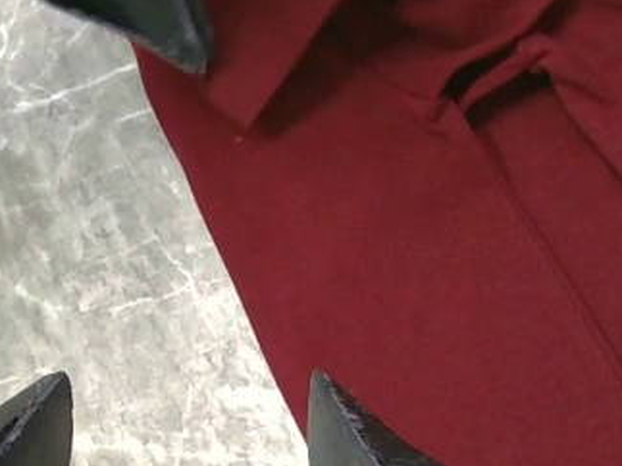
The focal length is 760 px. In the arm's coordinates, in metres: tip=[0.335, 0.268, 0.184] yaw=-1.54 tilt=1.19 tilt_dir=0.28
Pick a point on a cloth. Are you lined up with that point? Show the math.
Cloth: pixel (495, 131)
Where the gripper would land, going straight down: (434, 440)
Offset right in the image ≈ 0.033 m
Offset up in the image ≈ 0.116 m
Image right, in the arm's axes = (cos(yaw), sin(yaw)) = (cos(-1.54), sin(-1.54)) = (0.031, -1.000)
Image up, in the arm's axes = (-sin(yaw), cos(yaw)) = (1.000, 0.031)
Move = offset right * image right + offset up * image up = 0.033 * (0.031, -1.000) + 0.116 * (1.000, 0.031) = (0.117, -0.029) m
New position = tip + move = (0.335, 0.268) + (0.117, -0.029) = (0.452, 0.239) m
Length of the move = sqrt(0.117^2 + (-0.029)^2) = 0.121 m
Lined up (within 0.02 m)? 0.121 >= 0.02, so no
